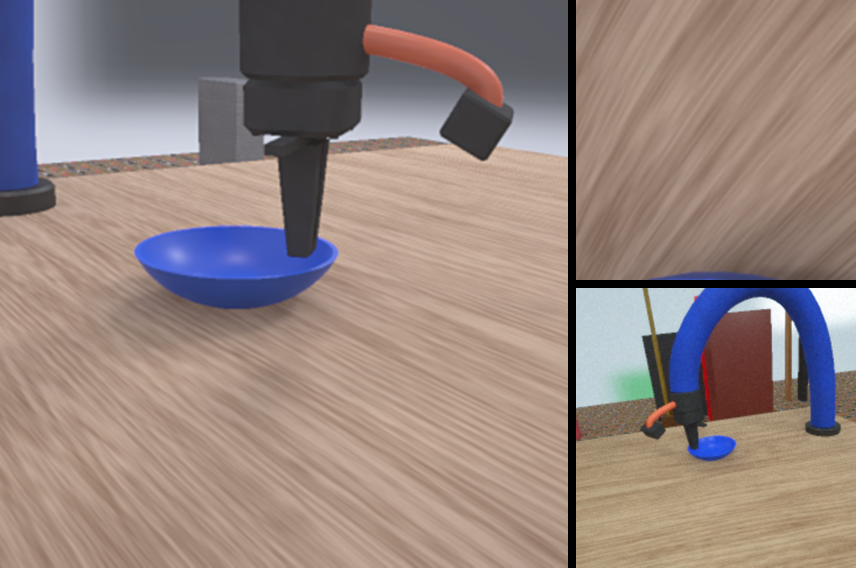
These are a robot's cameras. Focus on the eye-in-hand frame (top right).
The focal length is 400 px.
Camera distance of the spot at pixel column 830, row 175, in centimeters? 10.6 cm
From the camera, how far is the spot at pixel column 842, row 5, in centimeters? 8.9 cm
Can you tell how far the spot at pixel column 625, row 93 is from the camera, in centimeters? 11.0 cm
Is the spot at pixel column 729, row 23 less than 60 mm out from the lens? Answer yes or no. No
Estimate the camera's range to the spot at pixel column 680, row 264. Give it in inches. 5.1 in
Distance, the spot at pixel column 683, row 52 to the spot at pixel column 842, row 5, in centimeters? 4.1 cm
